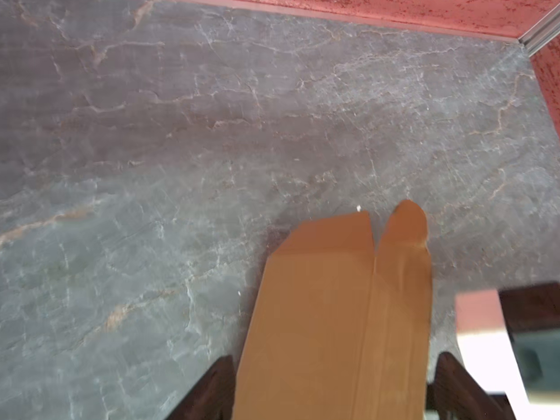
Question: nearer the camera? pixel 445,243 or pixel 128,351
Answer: pixel 128,351

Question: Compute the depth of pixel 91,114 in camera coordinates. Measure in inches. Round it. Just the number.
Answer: 14

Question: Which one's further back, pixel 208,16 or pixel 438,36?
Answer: pixel 438,36

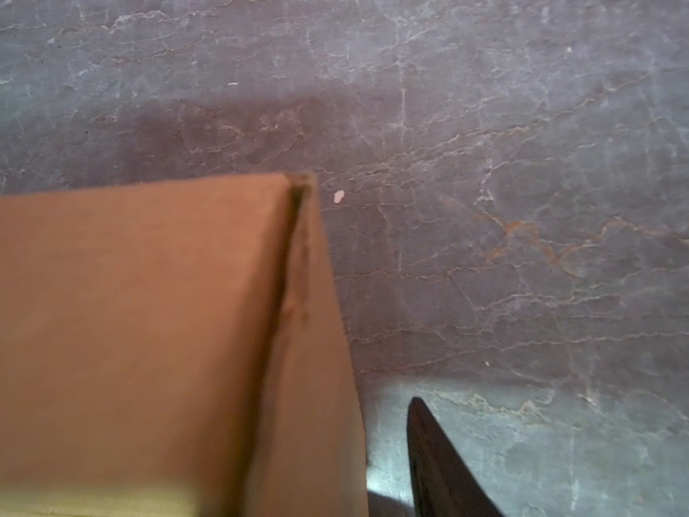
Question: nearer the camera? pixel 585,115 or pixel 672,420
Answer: pixel 672,420

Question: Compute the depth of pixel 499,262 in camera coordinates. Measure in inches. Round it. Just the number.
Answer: 6

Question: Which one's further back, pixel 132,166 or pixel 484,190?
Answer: pixel 132,166

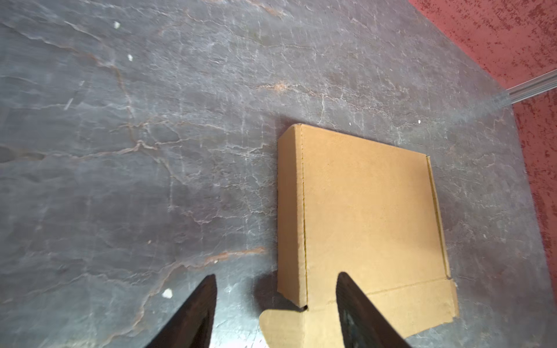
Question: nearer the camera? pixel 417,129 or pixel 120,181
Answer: pixel 120,181

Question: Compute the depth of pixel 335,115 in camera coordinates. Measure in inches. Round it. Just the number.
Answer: 10

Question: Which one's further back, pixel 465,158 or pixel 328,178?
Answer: pixel 465,158

